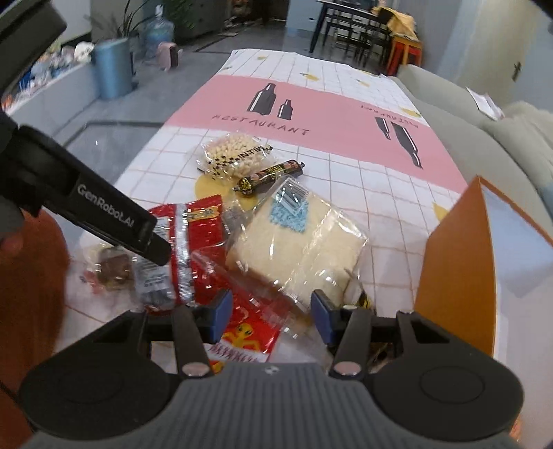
What is the distance between the small brown wrapped snack at (112, 266) and the spot at (403, 308), measured point to point? Answer in m. Roughly is fine. Reply in plain English.

A straight line from the small brown wrapped snack at (112, 266) to the spot at (403, 308) would be 0.27 m long.

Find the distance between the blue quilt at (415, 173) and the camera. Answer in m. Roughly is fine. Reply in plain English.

The camera can't see the blue quilt from here.

